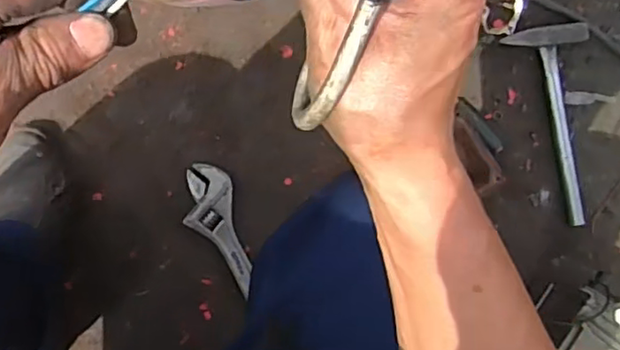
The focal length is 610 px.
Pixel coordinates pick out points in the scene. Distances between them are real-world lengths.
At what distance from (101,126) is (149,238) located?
139mm

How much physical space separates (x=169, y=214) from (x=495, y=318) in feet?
1.587

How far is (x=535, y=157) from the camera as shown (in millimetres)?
790

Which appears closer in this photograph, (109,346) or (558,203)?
(109,346)

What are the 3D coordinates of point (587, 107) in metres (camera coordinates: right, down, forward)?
(0.361, -0.088, 0.803)

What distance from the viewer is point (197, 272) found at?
28.10 inches

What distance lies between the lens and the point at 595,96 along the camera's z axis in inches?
31.57

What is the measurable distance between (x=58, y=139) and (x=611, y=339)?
2.113ft

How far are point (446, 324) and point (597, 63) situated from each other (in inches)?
24.39

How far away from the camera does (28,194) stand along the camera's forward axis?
2.063ft

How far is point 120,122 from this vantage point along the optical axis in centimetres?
69.5

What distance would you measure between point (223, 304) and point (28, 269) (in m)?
0.223

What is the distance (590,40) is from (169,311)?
615 millimetres

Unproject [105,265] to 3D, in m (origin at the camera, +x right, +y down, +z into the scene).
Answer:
(-0.230, 0.101, 0.687)

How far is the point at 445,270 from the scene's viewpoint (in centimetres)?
27.8

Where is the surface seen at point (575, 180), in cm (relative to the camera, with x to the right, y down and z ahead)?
(33.2, 0.6, 77.6)

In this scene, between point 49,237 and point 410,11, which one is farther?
point 49,237

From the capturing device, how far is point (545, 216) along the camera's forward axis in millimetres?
794

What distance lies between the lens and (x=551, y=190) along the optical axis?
790 mm

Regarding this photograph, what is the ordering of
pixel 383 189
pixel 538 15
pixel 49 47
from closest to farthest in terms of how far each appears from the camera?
pixel 49 47, pixel 383 189, pixel 538 15

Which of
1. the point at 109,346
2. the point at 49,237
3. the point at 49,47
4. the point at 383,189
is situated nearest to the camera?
the point at 49,47

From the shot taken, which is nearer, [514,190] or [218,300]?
[218,300]

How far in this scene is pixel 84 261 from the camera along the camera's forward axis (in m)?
0.684
